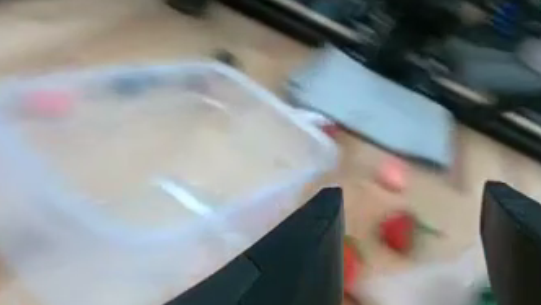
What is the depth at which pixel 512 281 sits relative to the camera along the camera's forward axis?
0.09 m

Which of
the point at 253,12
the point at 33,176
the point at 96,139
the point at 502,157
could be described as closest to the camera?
the point at 33,176

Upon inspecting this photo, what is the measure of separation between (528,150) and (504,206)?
0.72m

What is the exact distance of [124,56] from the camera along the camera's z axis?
518mm

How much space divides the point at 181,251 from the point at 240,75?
6.40 inches

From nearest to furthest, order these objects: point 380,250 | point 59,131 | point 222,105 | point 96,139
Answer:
point 59,131 → point 96,139 → point 222,105 → point 380,250

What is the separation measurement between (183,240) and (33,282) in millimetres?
95

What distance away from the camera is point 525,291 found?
0.260ft

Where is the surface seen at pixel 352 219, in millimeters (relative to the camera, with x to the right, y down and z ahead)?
(68, 54, 431)

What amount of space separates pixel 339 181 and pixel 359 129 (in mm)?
102

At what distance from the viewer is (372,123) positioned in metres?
0.58

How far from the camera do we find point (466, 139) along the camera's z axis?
687 mm

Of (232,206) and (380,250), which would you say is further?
(380,250)

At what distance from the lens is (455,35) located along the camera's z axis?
2.236 feet

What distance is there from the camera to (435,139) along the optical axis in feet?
1.99

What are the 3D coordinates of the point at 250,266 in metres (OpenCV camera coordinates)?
(-0.002, 0.015, 0.073)

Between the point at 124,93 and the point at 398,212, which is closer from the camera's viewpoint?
the point at 124,93

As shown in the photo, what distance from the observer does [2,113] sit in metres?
0.26

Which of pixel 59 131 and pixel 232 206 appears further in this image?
pixel 59 131

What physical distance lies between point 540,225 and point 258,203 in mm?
200

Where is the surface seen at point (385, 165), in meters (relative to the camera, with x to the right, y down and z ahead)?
(0.117, 0.013, 0.526)

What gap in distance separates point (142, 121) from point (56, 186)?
0.13 m

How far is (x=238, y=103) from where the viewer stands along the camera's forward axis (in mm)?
370
